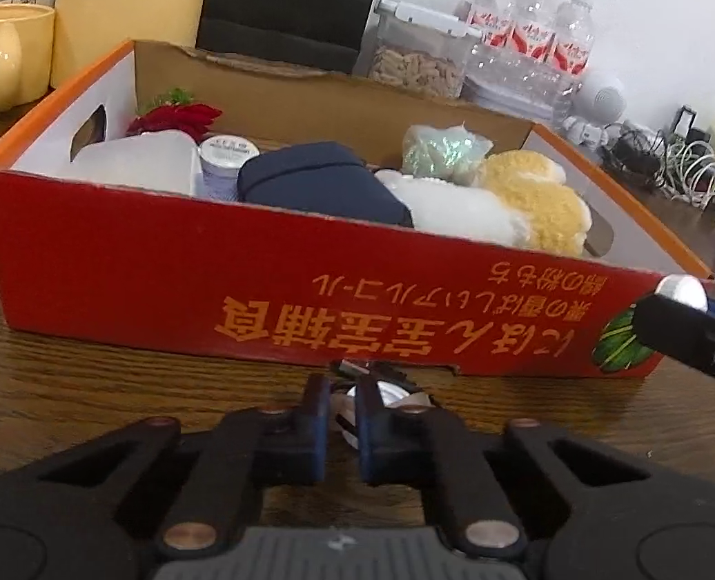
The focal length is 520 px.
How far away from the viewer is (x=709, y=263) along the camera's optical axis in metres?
0.487

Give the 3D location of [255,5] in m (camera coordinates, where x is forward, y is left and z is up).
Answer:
(0.482, 0.108, 0.302)

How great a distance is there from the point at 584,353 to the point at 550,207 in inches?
2.91

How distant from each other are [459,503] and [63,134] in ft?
0.718

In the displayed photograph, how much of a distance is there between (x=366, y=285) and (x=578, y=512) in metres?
0.126

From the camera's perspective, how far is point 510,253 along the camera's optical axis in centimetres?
18.2

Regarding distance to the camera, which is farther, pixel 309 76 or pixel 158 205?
pixel 309 76

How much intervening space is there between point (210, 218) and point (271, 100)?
0.766 feet

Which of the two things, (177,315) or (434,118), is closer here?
(177,315)

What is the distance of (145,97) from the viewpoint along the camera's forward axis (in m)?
0.332

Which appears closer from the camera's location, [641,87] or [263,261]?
[263,261]

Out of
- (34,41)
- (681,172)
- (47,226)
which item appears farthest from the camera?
(681,172)

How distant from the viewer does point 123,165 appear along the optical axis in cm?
19.6

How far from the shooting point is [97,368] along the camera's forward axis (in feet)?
0.571

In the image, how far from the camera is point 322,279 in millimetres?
176

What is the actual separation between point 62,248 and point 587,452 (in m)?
0.160

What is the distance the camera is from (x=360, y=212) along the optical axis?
0.733ft

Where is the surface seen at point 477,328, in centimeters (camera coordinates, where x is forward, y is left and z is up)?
(20.6, -4.9, -1.6)

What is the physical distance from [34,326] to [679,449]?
0.304 meters

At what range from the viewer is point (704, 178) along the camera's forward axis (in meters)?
0.684

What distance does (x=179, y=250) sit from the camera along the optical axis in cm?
15.9

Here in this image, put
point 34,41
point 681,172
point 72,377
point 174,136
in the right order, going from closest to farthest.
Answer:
point 72,377 → point 174,136 → point 34,41 → point 681,172

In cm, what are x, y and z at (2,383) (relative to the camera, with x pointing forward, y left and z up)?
(15.3, 12.8, -3.6)
